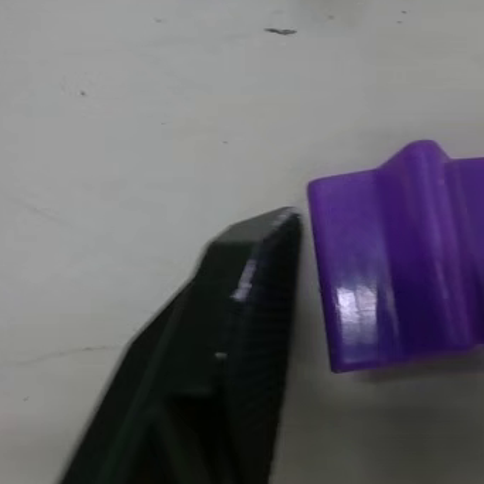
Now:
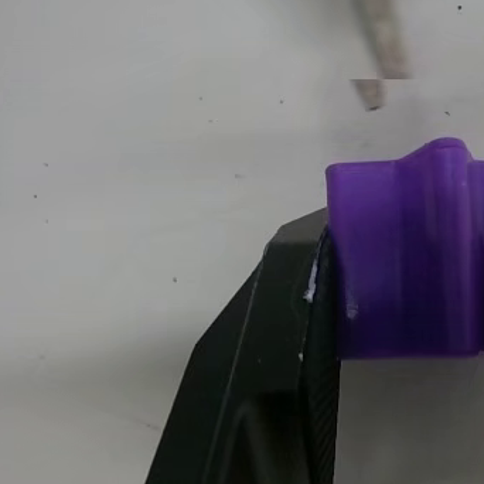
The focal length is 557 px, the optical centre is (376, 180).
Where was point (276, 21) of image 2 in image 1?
out of view
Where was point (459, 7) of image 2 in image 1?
out of view
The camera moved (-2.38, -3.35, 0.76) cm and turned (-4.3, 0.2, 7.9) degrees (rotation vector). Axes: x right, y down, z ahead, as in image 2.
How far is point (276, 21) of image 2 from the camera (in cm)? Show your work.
Match in image 1: out of view, so can't triangulate
Estimated depth ≈ 11.2 cm
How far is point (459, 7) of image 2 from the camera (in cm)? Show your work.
Match in image 1: out of view, so can't triangulate
Estimated depth ≈ 11.2 cm
